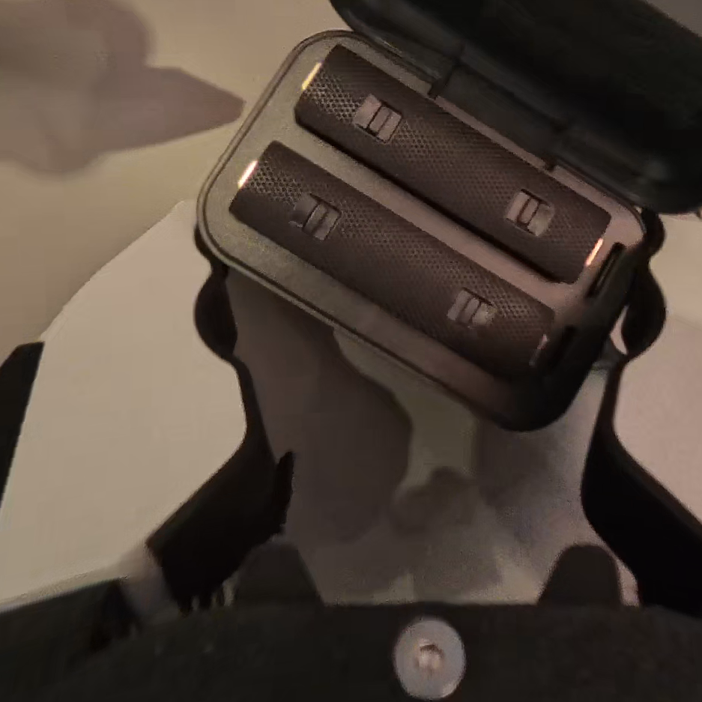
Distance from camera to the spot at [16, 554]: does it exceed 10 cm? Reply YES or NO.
NO

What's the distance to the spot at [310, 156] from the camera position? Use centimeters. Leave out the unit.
10.2

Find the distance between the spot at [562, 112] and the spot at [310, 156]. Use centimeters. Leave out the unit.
4.5

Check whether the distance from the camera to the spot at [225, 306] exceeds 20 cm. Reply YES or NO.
NO

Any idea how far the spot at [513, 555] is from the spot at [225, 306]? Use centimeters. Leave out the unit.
10.3

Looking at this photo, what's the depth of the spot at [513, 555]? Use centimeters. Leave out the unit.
16.3

